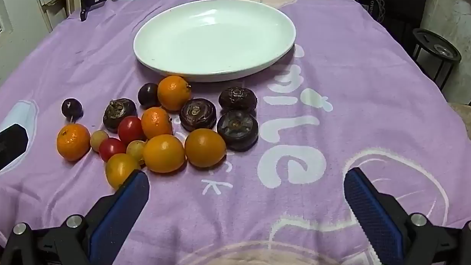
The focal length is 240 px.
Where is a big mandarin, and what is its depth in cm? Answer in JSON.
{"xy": [165, 151], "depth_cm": 19.7}
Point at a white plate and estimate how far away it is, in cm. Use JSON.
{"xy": [207, 39], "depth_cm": 37.9}
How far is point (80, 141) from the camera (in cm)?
20.5
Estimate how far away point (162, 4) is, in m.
0.524
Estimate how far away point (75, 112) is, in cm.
25.0
